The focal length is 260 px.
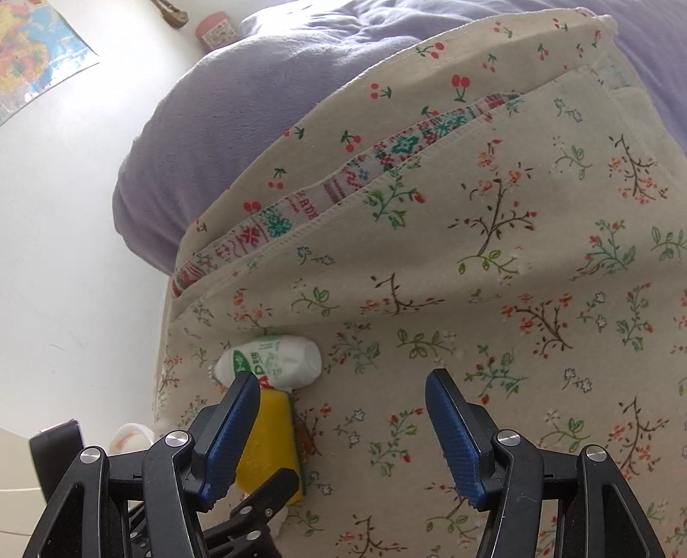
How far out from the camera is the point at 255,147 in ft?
0.470

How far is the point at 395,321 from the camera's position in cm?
21.3

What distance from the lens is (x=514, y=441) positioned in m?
0.064

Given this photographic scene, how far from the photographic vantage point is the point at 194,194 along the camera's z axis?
16.3 cm

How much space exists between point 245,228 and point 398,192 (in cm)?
9.6

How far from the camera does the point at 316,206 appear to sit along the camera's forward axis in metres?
0.152

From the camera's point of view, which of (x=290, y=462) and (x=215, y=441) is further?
(x=290, y=462)

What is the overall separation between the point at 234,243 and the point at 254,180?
0.047 meters

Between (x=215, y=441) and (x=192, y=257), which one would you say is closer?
(x=215, y=441)

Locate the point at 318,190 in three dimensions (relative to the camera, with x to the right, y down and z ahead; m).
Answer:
(-0.014, -0.056, 0.147)

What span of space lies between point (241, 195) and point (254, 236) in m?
0.028

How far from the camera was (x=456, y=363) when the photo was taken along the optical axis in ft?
0.577

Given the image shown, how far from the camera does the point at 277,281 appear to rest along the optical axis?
188 mm

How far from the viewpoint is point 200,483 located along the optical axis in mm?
56

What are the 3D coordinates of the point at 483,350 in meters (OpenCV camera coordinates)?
(0.094, 0.040, 0.168)

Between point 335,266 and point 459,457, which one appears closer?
point 459,457

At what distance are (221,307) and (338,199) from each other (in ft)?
0.430
